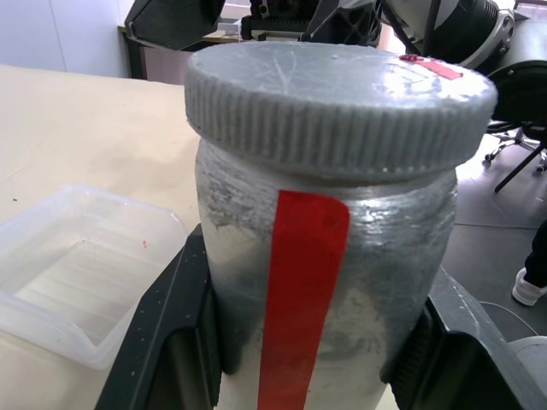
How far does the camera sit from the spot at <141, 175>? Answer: Roughly 403mm.
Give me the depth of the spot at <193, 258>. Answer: Roughly 70mm.
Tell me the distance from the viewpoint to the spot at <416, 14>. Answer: Roughly 243mm.
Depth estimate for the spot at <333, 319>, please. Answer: Roughly 56mm.
